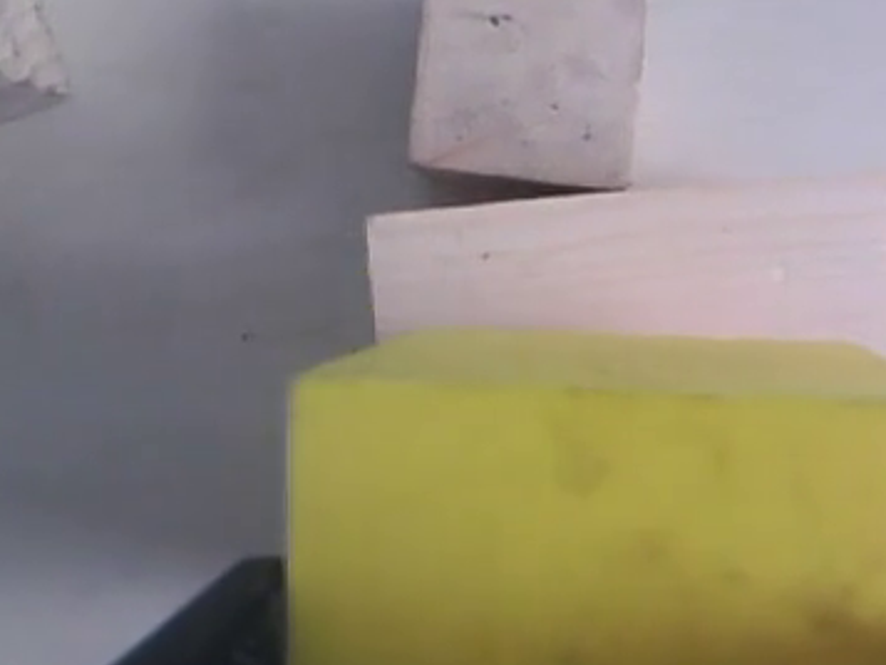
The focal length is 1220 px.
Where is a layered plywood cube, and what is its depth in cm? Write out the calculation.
Pixel: (532, 48)
Edge pixels: (421, 59), (638, 83)
Span in pixels = √((638 − 421)² + (83 − 59)²) = 218 px
Physical span ≈ 3.8 cm
Distance from the camera = focal length × physical span ÷ span in pixels = 1220 × 3.8 ÷ 218 = 21.3 cm
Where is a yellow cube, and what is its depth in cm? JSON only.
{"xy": [621, 584], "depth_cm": 10.9}
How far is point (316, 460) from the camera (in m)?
0.108
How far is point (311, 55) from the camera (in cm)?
25.1
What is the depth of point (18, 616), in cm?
25.4
